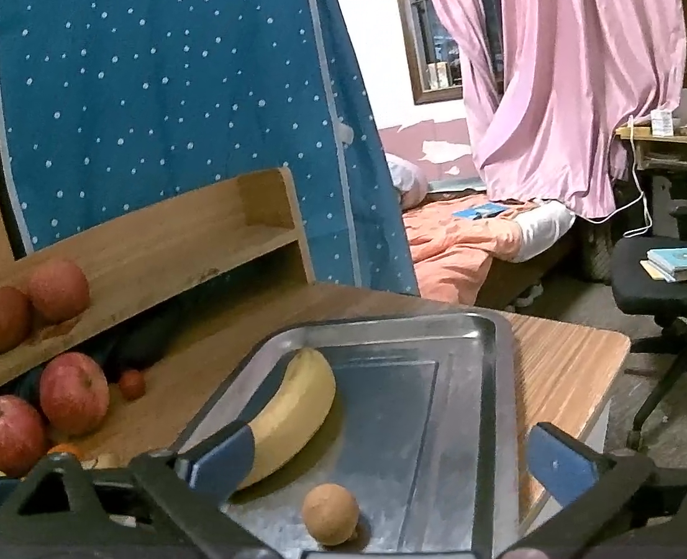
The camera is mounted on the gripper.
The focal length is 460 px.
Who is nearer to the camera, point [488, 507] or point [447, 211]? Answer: Point [488, 507].
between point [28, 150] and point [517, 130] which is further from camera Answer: Point [517, 130].
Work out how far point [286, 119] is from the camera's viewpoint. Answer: 57.2 centimeters.
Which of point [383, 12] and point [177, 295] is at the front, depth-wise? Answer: Point [177, 295].
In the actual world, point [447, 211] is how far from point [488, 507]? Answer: 196.5 centimeters.
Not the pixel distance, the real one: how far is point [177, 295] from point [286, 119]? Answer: 26.8 centimeters.
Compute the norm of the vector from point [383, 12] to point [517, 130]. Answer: 127.7 centimeters.
